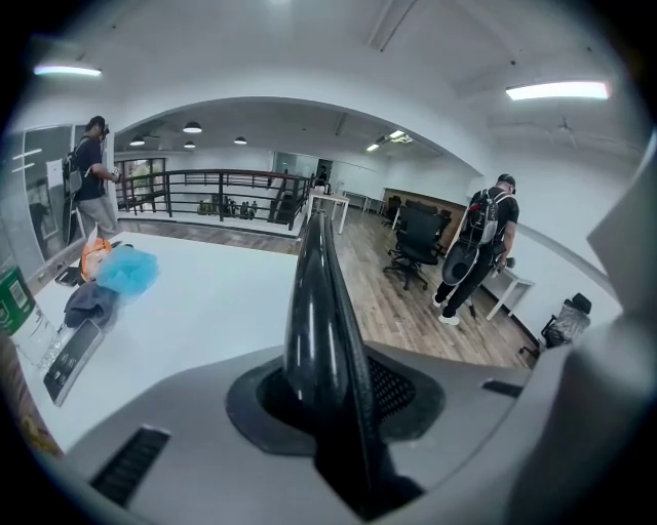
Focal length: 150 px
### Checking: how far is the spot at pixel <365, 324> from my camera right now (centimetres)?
~129.5 cm

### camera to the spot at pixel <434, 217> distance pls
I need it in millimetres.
~2025 mm

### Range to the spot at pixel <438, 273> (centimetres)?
~270.3 cm

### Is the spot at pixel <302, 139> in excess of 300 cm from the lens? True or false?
true

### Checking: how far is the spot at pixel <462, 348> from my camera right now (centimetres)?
~118.2 cm

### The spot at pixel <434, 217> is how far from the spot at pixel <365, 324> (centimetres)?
~190.0 cm

